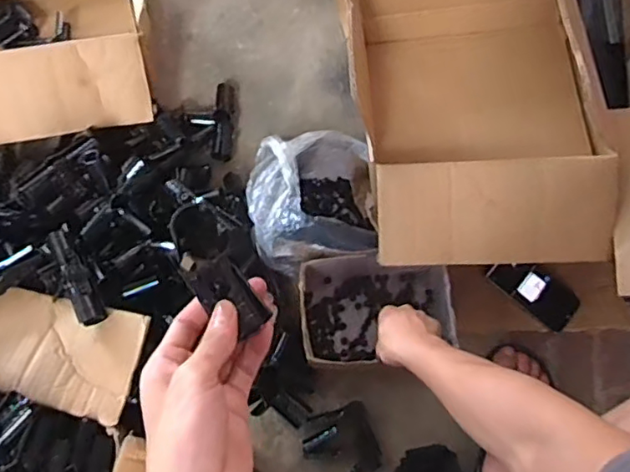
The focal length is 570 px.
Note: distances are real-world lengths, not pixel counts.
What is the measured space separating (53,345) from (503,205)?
599 millimetres

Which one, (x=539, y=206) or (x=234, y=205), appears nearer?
(x=539, y=206)

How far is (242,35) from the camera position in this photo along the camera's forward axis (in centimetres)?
102.3

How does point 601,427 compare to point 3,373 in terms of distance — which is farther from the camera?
point 3,373

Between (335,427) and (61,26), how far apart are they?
761mm

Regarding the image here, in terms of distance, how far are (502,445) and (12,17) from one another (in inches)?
36.85

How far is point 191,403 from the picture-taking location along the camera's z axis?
32.5cm

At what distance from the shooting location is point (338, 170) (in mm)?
911

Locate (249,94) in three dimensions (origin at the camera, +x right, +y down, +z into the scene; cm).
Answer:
(-11.4, -24.5, 98.7)

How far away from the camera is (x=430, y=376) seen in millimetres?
621

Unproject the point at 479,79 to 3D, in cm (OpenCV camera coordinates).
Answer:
(23.9, -22.7, 82.8)

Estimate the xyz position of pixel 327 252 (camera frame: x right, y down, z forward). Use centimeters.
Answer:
(1.8, 2.4, 81.3)

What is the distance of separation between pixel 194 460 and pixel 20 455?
422mm

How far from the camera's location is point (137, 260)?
777 mm

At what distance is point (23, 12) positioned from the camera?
3.004ft

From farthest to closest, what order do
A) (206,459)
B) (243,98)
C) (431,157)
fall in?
(243,98)
(431,157)
(206,459)

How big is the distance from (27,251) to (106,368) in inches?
7.91

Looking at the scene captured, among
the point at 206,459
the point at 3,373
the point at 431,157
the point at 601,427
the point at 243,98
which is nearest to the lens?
the point at 206,459

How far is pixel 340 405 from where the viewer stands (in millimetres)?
816

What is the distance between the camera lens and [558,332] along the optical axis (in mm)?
848

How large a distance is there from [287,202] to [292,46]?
36.9cm

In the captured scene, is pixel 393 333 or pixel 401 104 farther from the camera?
pixel 401 104

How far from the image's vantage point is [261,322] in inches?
15.70
